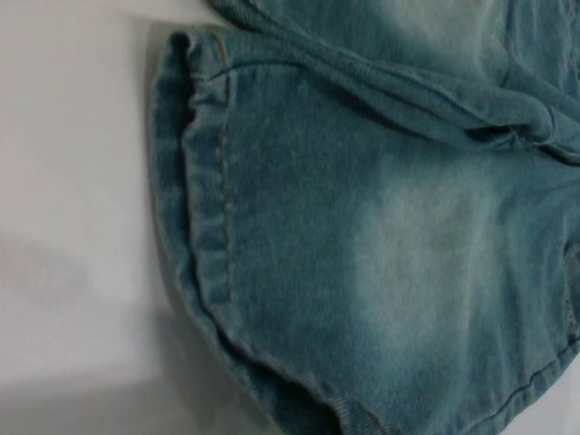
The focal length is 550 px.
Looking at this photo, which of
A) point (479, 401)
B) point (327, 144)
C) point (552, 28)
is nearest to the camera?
point (327, 144)

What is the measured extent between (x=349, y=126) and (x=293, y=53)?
0.049 meters

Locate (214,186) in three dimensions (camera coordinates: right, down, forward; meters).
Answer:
(-0.022, -0.011, 0.178)

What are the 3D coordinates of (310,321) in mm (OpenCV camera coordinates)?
(10, 39, 213)

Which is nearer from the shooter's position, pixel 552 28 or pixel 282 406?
pixel 282 406

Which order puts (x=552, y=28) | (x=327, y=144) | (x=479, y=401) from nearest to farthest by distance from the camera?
(x=327, y=144) → (x=479, y=401) → (x=552, y=28)

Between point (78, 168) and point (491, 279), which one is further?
point (491, 279)

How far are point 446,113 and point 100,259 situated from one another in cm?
17.0

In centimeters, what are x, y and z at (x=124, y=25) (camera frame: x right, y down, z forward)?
(-4.6, -5.6, 15.9)

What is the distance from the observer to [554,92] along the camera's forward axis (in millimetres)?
422

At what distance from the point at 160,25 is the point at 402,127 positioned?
0.137 meters

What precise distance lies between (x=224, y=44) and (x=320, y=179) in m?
0.068

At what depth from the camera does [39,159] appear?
0.459ft

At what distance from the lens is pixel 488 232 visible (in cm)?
34.0

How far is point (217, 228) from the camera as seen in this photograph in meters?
0.178

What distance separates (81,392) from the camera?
0.480 feet

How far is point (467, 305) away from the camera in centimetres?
31.6

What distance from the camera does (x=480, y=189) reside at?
0.328 m

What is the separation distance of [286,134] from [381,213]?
70 millimetres

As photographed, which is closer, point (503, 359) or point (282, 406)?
point (282, 406)

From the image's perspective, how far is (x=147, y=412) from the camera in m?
0.161

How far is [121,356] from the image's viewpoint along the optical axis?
15.6cm

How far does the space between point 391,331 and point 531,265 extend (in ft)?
0.607
